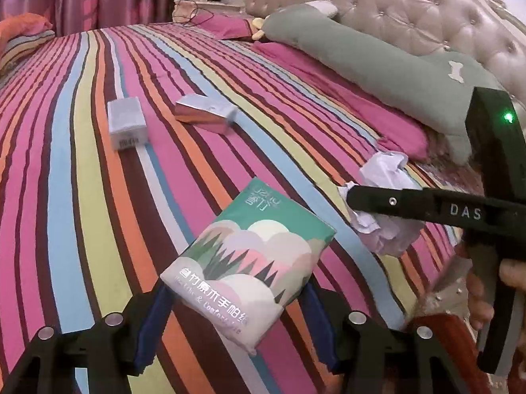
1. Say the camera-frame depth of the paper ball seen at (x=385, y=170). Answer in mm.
about 161 mm
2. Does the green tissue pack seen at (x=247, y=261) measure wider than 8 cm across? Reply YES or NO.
NO
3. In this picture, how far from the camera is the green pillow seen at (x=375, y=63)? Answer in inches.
about 16.6 in
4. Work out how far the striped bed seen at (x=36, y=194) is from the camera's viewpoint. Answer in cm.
about 20.9 cm
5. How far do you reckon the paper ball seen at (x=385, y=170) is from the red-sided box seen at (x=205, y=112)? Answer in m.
about 0.241 m
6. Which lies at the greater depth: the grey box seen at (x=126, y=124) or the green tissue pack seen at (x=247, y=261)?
the grey box
